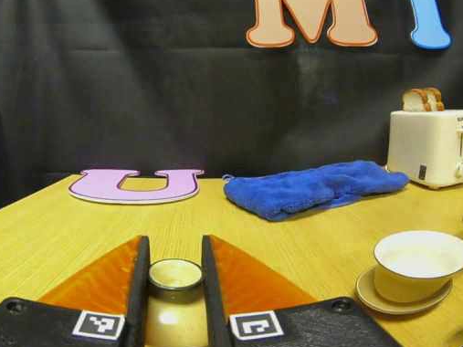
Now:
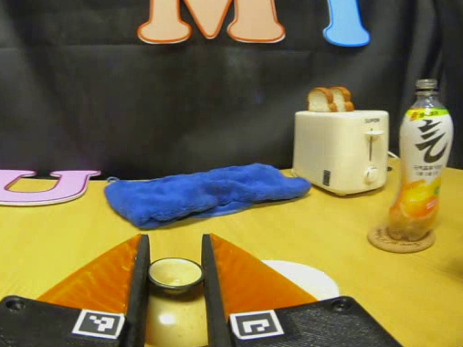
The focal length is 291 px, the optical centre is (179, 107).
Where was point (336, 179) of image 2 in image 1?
[431, 173]
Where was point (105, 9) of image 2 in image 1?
[209, 13]
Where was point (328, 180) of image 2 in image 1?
[423, 174]
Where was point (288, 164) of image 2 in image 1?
[383, 161]
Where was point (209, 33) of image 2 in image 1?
[311, 37]
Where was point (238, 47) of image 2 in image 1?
[336, 51]
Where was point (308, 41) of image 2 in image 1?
[398, 44]
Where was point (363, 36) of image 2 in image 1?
[444, 39]
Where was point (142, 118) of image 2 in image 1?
[249, 118]
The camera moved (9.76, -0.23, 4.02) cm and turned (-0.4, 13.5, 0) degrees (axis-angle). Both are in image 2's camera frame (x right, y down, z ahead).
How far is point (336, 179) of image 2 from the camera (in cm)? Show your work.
Match in image 1: (431, 173)
Lens distortion: too large to triangulate
Depth by eye ≈ 47.7 cm
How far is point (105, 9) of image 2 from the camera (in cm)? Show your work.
Match in image 1: (209, 13)
Lens distortion: too large to triangulate
Depth by eye ≈ 69.0 cm
